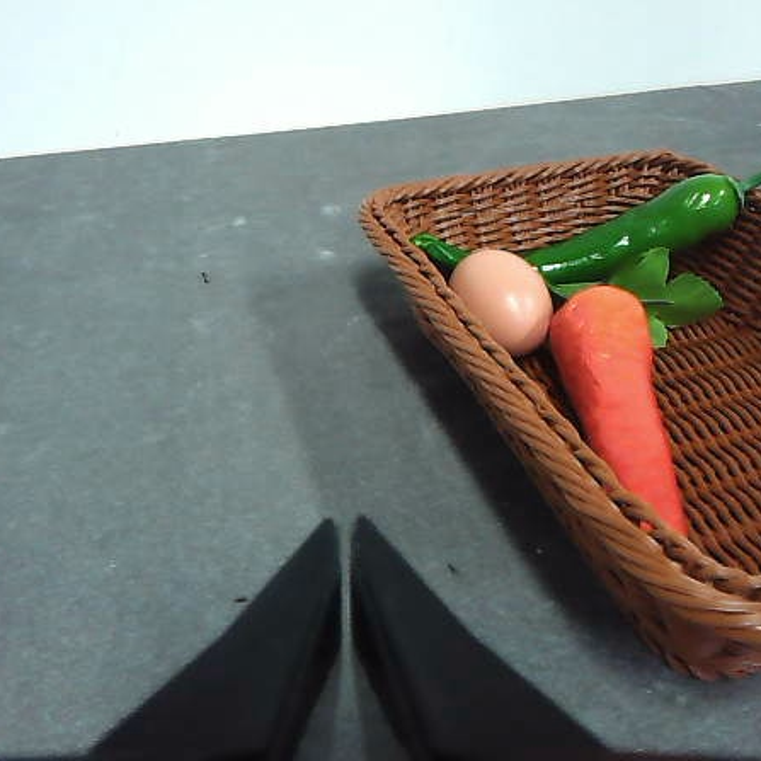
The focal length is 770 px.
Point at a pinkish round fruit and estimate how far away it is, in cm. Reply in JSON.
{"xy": [504, 300], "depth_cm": 34.1}
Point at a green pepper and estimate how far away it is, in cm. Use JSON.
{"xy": [639, 230], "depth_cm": 38.8}
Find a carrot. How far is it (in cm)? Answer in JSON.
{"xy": [622, 394], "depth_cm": 28.5}
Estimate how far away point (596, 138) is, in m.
0.664
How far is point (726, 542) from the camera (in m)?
0.264
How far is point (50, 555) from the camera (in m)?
0.288
